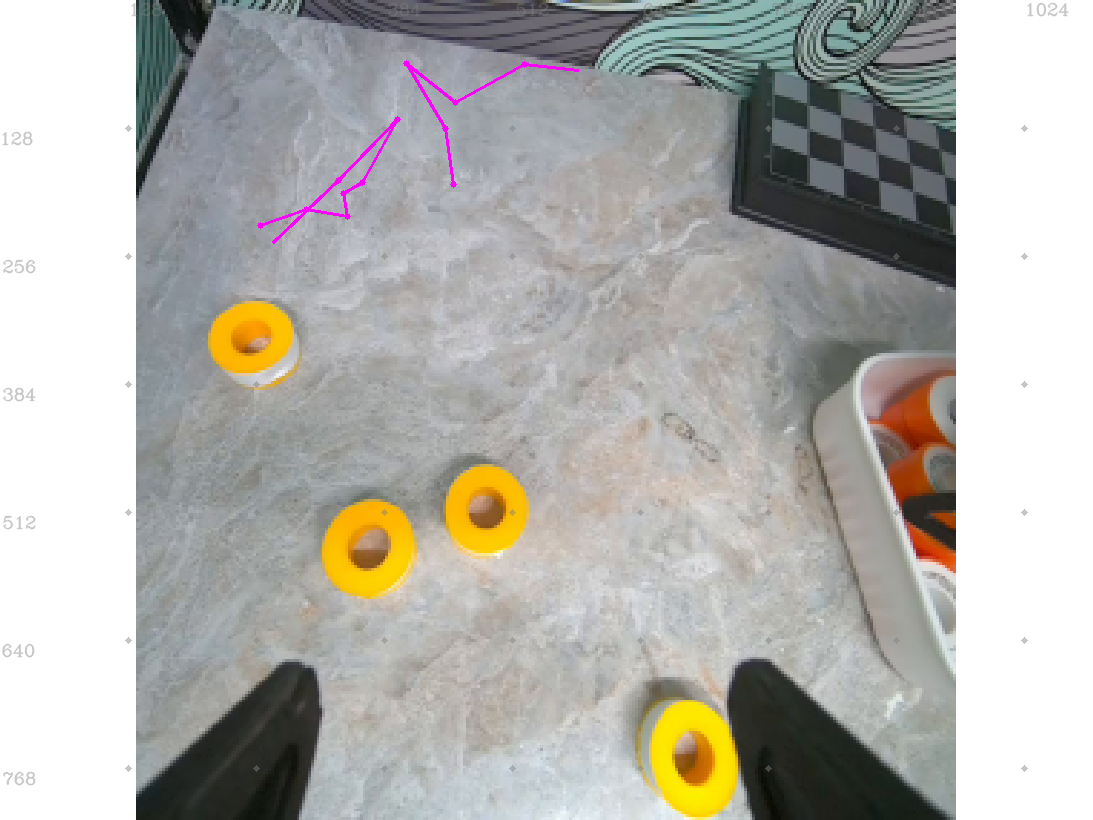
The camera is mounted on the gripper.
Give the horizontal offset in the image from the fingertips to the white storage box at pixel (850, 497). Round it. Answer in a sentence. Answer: Seen from the wrist camera, the white storage box at pixel (850, 497) is offset from the fingertips by 0.26 metres to the right.
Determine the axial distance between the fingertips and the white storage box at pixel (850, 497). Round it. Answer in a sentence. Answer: Along the tool axis, the white storage box at pixel (850, 497) sits beyond the tool tip by 0.24 metres.
